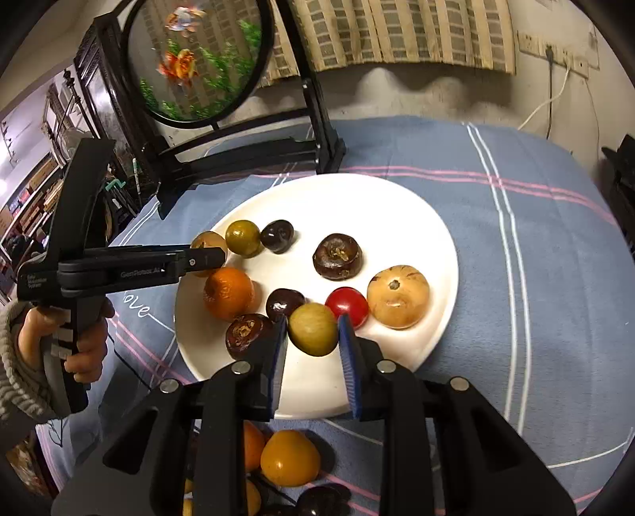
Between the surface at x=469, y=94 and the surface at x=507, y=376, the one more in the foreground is the surface at x=507, y=376.
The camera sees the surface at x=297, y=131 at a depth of 46.9 centimetres.
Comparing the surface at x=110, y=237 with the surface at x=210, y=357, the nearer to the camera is the surface at x=210, y=357.
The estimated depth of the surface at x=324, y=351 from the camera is 11.0 centimetres.
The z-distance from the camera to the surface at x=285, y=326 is 11.2 centimetres.
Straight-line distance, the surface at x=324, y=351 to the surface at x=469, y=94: 95.5 centimetres.
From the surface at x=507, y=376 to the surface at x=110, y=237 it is 216.2 centimetres.
